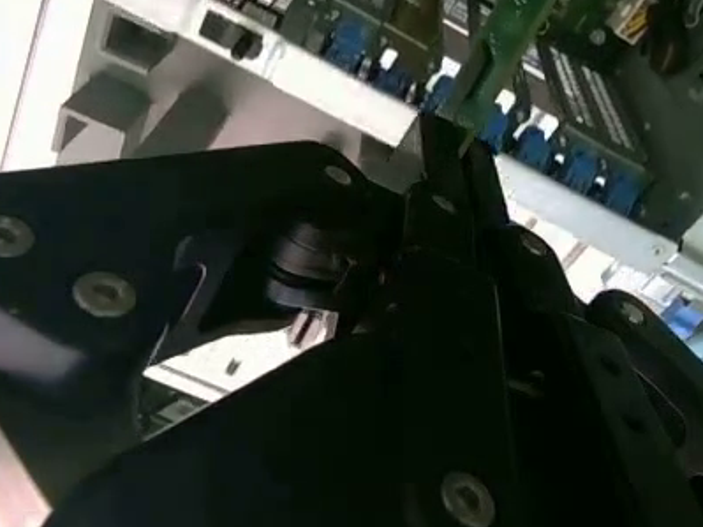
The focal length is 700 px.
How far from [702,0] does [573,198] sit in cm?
13.2

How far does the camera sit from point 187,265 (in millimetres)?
94

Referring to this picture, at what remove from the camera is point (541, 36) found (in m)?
0.35

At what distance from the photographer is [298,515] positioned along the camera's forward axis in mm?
67

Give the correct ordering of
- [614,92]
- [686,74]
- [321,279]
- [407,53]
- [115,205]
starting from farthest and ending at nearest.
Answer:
[614,92]
[686,74]
[407,53]
[321,279]
[115,205]

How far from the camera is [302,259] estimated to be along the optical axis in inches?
4.48

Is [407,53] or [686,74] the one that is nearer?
[407,53]

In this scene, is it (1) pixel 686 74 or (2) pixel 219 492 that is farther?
(1) pixel 686 74

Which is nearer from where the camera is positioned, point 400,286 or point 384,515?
point 384,515

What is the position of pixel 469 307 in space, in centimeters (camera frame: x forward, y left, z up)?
(9.4, -1.6, -0.6)

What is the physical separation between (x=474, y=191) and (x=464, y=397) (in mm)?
73

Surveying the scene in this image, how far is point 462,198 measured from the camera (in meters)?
0.13

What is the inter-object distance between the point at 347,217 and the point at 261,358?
0.46 meters

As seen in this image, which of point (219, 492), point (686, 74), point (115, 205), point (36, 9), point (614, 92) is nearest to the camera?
point (219, 492)

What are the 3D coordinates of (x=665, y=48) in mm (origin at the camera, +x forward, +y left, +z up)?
(293, -139, 95)

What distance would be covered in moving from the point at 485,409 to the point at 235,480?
0.03 m

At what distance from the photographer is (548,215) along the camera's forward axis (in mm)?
243

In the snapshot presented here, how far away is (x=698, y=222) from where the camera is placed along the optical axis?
24.3cm

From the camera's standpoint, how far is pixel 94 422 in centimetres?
7.7

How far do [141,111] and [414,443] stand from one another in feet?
1.22

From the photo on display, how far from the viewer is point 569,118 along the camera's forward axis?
27.4cm

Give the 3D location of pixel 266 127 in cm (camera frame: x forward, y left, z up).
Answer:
(41.9, 5.0, 8.2)
